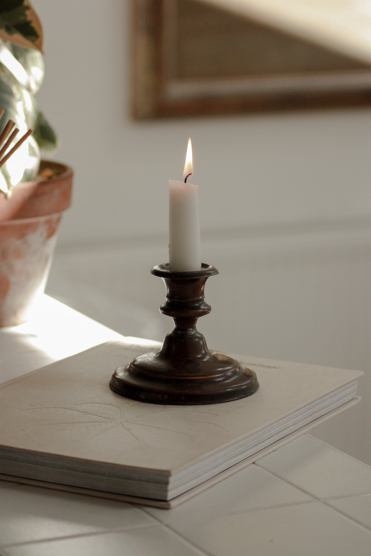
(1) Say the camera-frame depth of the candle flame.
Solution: Looks like 28.2 inches.
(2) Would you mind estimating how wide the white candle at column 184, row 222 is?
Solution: Best guess: 0.8 inches.
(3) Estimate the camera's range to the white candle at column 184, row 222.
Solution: The white candle at column 184, row 222 sits about 27.2 inches away.
